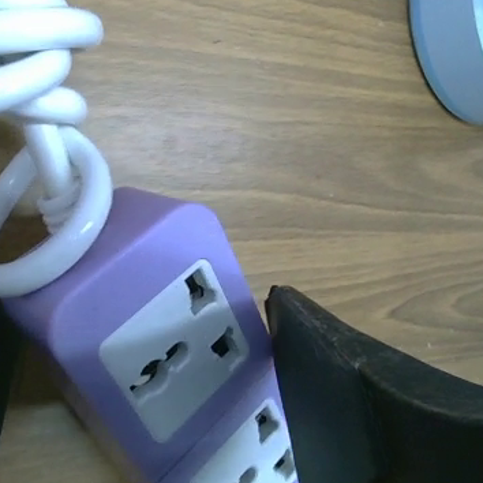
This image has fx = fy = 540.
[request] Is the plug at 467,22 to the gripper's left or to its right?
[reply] right
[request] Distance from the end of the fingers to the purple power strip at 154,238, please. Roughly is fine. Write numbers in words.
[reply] thirty-four millimetres
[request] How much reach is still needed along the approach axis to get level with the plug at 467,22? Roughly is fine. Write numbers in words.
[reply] one hundred nine millimetres
